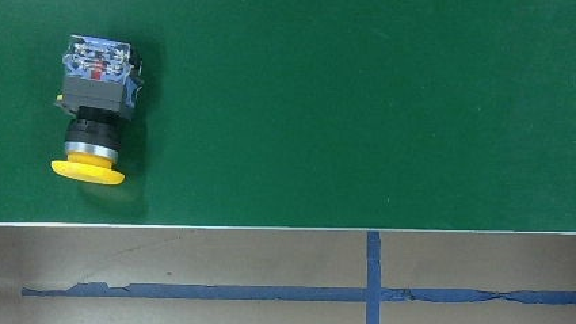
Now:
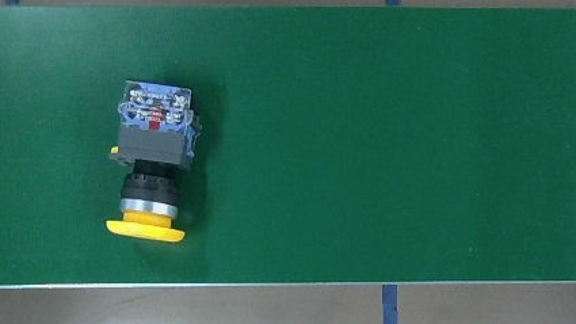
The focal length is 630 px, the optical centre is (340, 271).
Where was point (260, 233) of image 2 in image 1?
[256, 181]
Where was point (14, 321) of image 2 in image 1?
[23, 266]
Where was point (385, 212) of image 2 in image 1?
[370, 164]
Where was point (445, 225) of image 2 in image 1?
[424, 177]
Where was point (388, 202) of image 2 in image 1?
[372, 155]
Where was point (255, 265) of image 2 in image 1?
[251, 209]
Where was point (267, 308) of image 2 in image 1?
[260, 259]
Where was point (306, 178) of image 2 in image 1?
[299, 131]
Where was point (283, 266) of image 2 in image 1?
[277, 211]
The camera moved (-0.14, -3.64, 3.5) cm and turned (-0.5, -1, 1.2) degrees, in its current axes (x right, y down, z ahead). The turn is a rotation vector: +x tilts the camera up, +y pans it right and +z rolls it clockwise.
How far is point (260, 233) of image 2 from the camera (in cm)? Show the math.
Same point in image 1: (256, 181)
Lens distortion: small
Corrected for the turn = (256, 181) rotated by (0.5, 1, -1.2) degrees = (265, 177)
Parallax in y = 177 − 233 = -56 px
Pixels from centre = 177 − 271 = -94 px
Depth = (focal length × move down − pixels from centre × move ahead) / parallax = (630 × (-3.64) − (-94) × 3.5) / (-56) = (-2293.2 − (-329)) / (-56) = -1964.2 / (-56) = 35.1 cm
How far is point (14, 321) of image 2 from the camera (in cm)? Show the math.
Same point in image 1: (23, 266)
Lens distortion: small
Corrected for the turn = (23, 266) rotated by (0.5, 1, -1.2) degrees = (37, 267)
Parallax in y = 267 − 321 = -54 px
Pixels from centre = 267 − 271 = -4 px
Depth = (focal length × move down − pixels from centre × move ahead) / parallax = (630 × (-3.64) − (-4) × 3.5) / (-54) = (-2293.2 − (-14)) / (-54) = -2279.2 / (-54) = 42.2 cm
